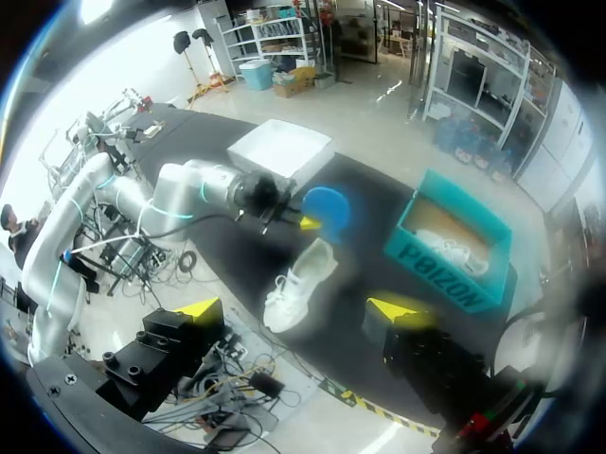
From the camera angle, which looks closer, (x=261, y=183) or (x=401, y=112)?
(x=261, y=183)

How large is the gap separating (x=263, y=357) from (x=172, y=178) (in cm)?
110.3

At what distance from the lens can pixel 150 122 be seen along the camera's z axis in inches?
67.21

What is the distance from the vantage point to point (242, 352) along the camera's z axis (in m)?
1.03

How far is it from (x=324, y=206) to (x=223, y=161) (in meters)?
0.79

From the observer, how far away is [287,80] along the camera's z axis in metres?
2.51

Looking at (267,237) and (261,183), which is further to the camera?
(267,237)

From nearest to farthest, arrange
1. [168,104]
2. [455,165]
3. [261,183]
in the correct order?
[261,183]
[455,165]
[168,104]

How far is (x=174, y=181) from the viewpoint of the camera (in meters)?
0.39

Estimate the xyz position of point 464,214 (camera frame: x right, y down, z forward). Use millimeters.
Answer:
(602, -54, 529)

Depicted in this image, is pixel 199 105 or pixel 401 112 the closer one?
pixel 401 112

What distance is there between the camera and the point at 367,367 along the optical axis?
43.3cm

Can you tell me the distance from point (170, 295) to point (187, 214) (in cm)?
143.1

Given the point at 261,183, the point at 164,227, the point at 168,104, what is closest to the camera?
the point at 261,183

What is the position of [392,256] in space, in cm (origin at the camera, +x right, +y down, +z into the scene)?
(30.0, 8.6, 57.3)

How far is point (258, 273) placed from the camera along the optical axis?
62.0 cm

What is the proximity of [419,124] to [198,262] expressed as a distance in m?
3.09

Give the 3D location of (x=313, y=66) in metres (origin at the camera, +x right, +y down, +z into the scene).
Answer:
(0.295, -2.796, 2.584)

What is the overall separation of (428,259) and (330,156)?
569 millimetres

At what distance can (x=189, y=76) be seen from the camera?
9.929 ft

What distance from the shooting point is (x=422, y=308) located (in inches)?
18.89

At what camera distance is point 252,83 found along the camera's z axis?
3.12 meters

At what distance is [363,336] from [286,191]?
438 mm
